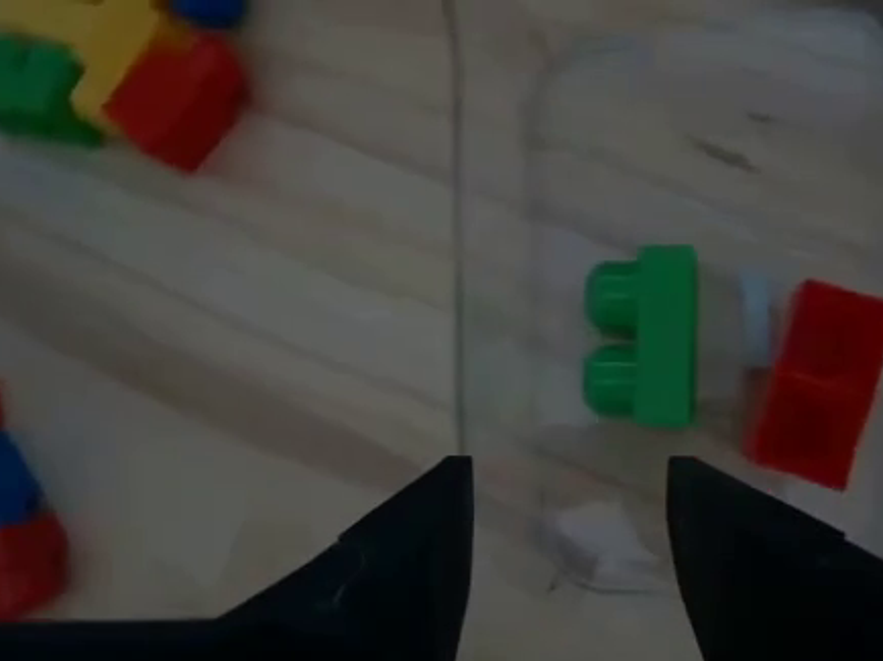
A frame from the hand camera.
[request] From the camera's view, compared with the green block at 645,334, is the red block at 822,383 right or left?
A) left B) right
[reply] B
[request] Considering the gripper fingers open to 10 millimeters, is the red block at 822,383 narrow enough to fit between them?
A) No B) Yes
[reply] A
